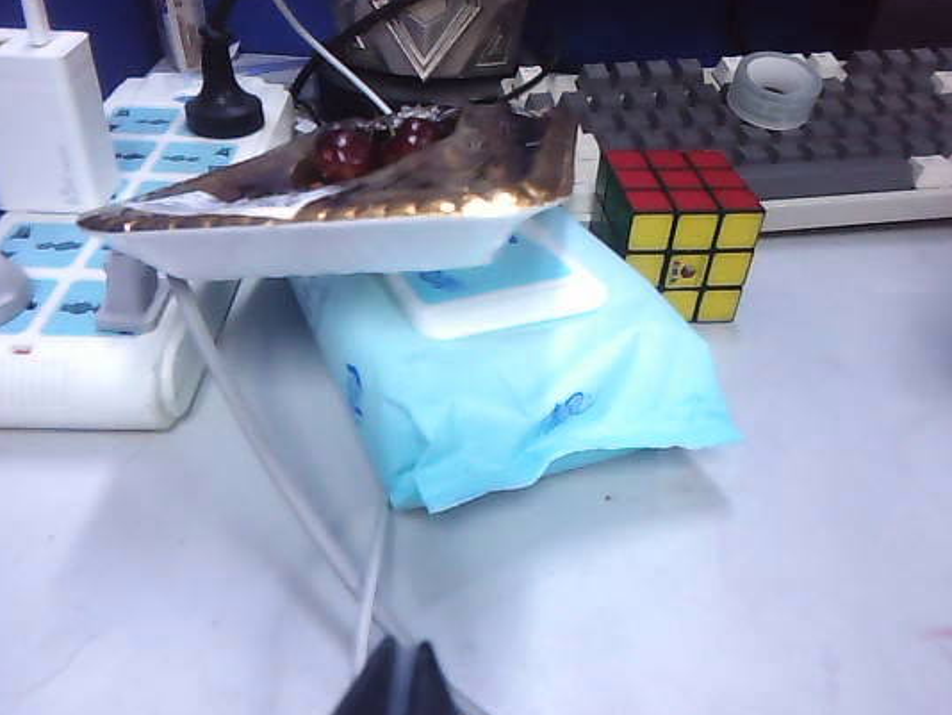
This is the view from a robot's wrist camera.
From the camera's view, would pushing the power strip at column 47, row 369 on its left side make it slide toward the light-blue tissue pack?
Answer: yes
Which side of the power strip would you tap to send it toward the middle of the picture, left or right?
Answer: left
